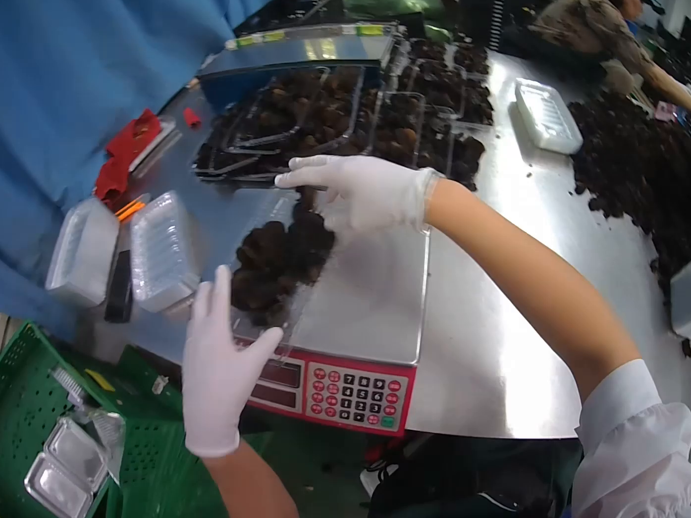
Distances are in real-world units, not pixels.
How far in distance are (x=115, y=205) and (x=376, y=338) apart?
0.80 m

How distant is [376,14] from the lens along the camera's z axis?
1.64 meters

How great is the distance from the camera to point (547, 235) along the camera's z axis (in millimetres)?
449

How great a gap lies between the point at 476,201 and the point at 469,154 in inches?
13.70

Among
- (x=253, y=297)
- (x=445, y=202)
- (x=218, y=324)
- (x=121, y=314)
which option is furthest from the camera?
(x=121, y=314)

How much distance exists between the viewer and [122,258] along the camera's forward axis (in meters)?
0.57

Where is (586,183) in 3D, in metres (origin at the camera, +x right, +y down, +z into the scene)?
(0.525, -0.170, 0.495)

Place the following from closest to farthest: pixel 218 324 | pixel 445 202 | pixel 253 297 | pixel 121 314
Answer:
1. pixel 445 202
2. pixel 218 324
3. pixel 253 297
4. pixel 121 314

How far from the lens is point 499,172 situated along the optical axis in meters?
0.53

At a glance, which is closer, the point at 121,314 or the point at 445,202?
the point at 445,202

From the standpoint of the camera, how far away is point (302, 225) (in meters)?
0.39

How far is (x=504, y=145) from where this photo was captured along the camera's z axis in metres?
0.57

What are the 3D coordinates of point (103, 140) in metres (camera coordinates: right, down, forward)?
(-0.731, -0.361, 0.649)

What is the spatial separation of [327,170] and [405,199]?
0.260 ft

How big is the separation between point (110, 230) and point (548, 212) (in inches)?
37.06

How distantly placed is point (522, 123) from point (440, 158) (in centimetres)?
31.3

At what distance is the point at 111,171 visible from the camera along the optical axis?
2.208 ft

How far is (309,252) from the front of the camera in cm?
37.6

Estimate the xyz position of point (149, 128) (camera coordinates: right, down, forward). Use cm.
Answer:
(-62.2, -41.7, 75.2)

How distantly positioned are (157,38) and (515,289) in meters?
1.23

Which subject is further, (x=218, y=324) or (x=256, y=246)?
(x=256, y=246)

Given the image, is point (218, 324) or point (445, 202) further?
point (218, 324)

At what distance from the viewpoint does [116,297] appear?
54.1 centimetres
